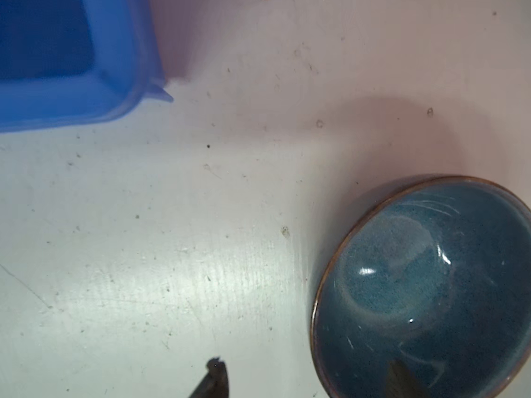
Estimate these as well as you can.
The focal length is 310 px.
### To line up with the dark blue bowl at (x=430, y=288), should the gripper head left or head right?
right

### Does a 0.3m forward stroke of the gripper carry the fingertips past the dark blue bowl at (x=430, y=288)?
yes

